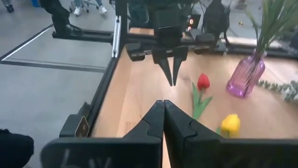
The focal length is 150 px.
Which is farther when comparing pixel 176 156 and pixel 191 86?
pixel 191 86

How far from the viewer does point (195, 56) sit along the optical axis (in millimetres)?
575

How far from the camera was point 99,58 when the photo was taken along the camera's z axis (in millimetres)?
1958

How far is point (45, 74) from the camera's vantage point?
1640mm

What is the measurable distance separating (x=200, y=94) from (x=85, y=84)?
4.613ft

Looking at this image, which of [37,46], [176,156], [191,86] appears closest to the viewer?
[176,156]

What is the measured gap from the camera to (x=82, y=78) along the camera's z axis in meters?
1.627

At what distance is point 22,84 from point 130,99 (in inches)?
65.01

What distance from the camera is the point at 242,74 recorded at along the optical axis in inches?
15.50

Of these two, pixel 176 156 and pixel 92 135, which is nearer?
pixel 176 156

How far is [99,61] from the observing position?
1.910 m

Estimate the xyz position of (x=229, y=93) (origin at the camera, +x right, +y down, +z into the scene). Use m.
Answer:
(0.227, 0.031, 0.425)

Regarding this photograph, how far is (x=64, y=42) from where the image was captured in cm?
222.7

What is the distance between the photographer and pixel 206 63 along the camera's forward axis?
542 mm

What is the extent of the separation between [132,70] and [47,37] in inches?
96.72

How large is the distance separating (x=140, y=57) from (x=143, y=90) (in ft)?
0.314

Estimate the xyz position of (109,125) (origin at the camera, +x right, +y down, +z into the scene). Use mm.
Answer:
(-83, 89, 316)

